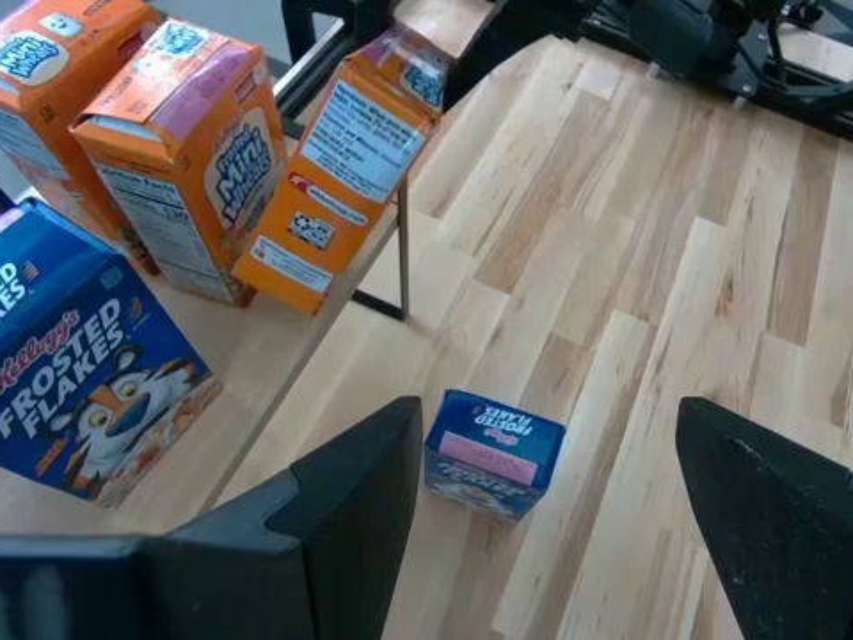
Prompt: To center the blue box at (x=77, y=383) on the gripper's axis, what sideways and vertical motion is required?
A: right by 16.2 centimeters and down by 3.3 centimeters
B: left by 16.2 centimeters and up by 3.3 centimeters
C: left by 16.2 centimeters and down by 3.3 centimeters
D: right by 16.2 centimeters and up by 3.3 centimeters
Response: C: left by 16.2 centimeters and down by 3.3 centimeters

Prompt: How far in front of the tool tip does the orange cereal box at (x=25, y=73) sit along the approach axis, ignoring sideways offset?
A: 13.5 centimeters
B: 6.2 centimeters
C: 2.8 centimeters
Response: A: 13.5 centimeters

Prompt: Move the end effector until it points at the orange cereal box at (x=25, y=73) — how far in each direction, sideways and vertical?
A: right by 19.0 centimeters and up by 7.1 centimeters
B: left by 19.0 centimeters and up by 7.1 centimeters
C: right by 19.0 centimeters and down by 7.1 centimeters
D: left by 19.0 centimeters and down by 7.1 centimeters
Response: B: left by 19.0 centimeters and up by 7.1 centimeters

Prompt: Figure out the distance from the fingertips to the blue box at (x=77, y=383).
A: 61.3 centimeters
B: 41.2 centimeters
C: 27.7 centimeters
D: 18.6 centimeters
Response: D: 18.6 centimeters

